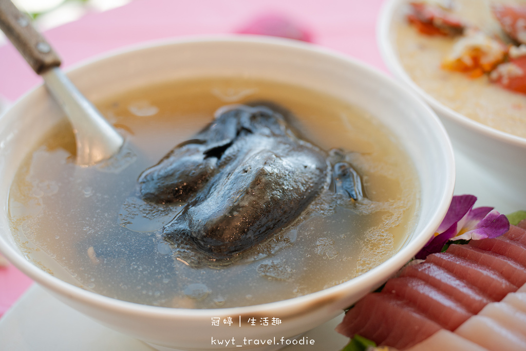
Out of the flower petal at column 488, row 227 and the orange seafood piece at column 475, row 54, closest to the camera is the flower petal.
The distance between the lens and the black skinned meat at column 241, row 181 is two hundred eighty-one millimetres.
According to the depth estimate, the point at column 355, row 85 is three hundred sixty-seven millimetres from the camera.
